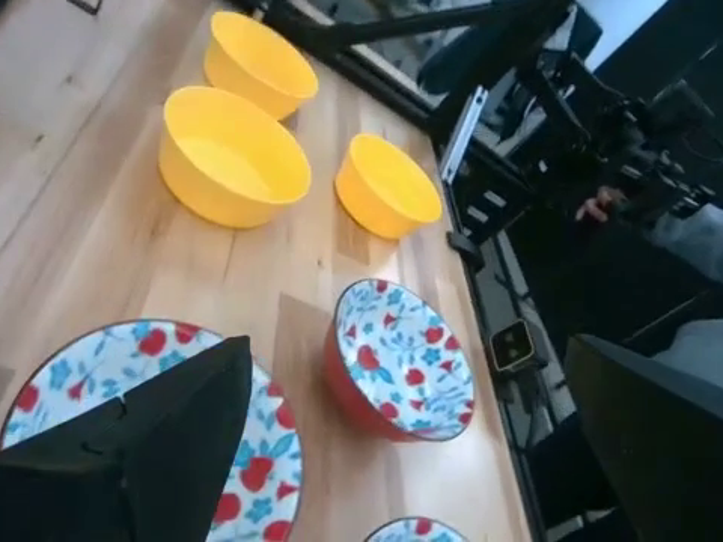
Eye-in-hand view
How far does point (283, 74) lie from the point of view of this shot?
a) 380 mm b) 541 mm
b)
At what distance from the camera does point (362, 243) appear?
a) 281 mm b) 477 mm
b)
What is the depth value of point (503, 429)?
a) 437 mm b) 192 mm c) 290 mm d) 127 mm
a)
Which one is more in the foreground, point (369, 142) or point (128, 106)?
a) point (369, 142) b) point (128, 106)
b)
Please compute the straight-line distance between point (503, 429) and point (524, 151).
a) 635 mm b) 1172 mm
a)
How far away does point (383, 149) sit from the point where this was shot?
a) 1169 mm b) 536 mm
b)
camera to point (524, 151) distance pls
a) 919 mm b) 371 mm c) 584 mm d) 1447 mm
a)
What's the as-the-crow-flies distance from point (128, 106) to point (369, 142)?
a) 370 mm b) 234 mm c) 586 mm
b)
